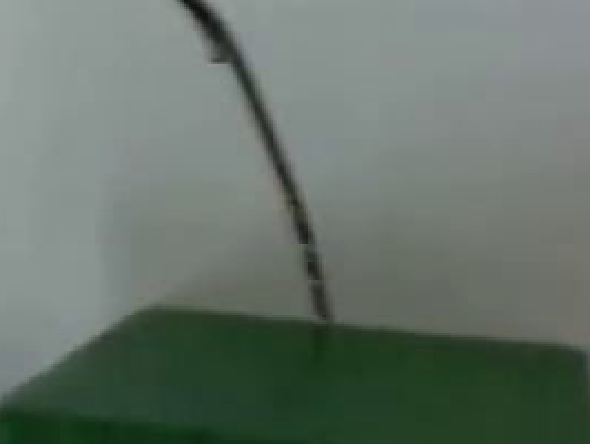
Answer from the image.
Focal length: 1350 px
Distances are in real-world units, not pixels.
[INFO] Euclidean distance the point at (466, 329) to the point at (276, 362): 3 cm
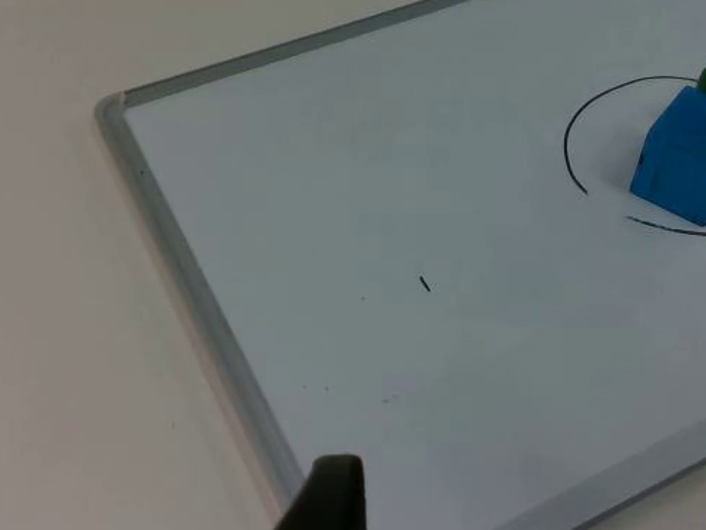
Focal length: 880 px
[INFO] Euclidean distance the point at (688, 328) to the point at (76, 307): 33 cm
